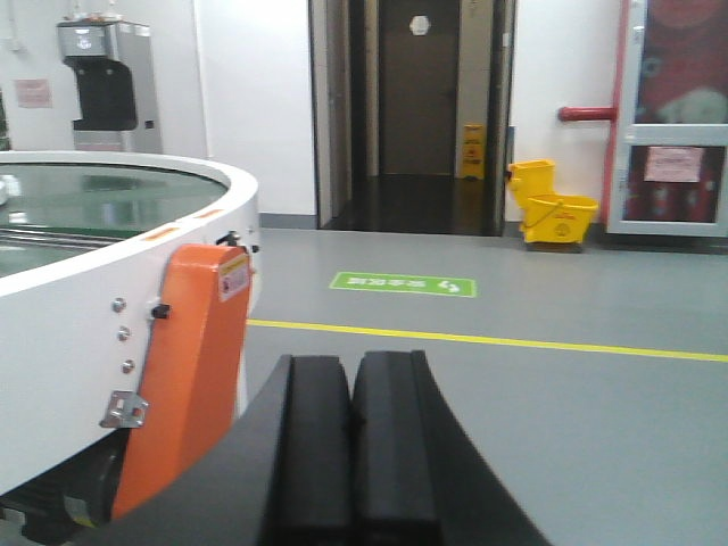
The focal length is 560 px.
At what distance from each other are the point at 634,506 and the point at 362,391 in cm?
163.7

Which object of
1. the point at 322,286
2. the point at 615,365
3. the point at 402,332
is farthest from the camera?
the point at 322,286

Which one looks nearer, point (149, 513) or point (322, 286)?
point (149, 513)

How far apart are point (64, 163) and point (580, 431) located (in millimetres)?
1892

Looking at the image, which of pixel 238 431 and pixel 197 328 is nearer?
pixel 238 431

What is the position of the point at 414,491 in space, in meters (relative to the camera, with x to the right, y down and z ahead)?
(0.008, 0.035, 0.081)

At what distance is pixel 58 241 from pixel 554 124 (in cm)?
329.8

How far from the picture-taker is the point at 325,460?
91 mm

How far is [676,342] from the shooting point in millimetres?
2311

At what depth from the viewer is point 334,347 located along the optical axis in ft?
7.690

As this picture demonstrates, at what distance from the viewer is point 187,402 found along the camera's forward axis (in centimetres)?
78.6

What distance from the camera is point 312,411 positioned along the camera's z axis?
103 mm

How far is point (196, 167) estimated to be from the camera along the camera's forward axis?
164.9cm

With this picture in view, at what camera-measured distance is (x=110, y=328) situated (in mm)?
773

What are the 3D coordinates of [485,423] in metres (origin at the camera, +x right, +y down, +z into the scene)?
(0.409, 0.555, 1.804)

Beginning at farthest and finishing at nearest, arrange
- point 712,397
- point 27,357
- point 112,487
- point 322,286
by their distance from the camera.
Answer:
point 322,286
point 712,397
point 112,487
point 27,357

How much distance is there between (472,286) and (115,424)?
7.909ft

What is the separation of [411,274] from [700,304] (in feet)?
4.628

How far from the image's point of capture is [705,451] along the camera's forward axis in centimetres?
164.3

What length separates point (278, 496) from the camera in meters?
0.082

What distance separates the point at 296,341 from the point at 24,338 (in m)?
1.761

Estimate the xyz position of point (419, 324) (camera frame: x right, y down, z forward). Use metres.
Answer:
(0.284, 0.341, 2.543)

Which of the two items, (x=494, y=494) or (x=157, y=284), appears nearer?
(x=494, y=494)
